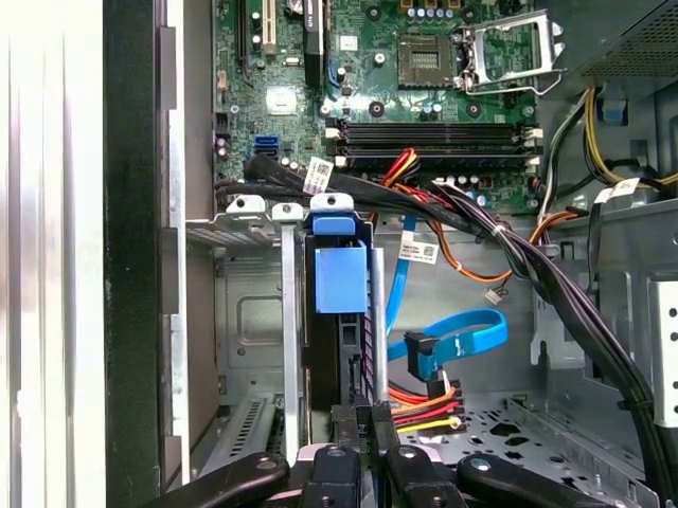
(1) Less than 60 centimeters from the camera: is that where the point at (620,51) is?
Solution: yes
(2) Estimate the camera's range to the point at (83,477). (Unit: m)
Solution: Roughly 0.309 meters.
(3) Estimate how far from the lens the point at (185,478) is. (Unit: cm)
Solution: About 15.2 centimeters.
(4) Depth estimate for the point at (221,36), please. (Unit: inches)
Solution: Roughly 12.2 inches.
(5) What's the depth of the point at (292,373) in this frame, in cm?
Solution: Maybe 16.8 centimeters.
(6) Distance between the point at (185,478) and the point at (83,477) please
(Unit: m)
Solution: It comes to 0.222 meters.
